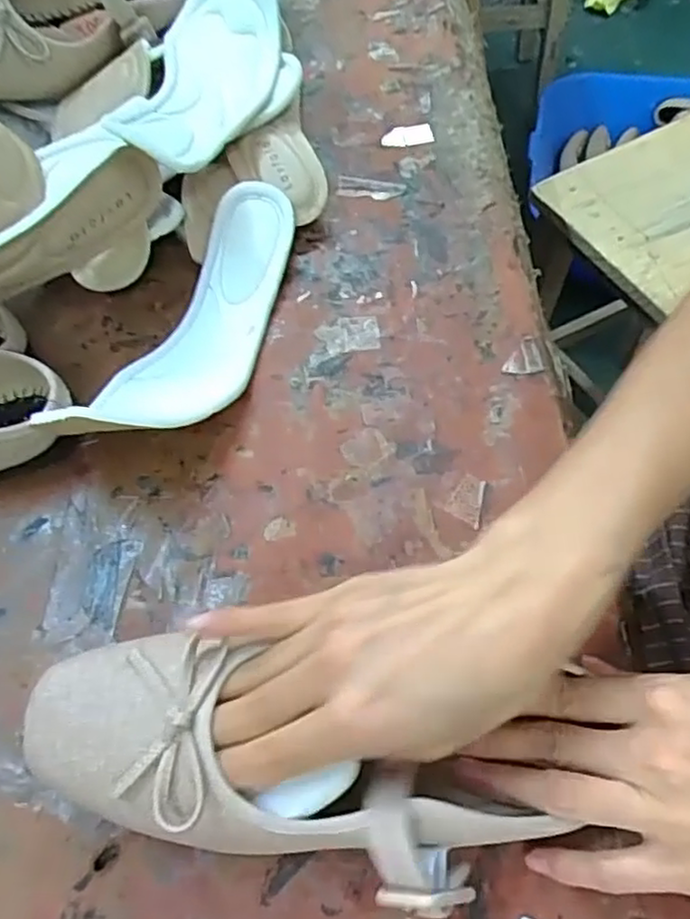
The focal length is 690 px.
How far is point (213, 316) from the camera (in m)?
0.404
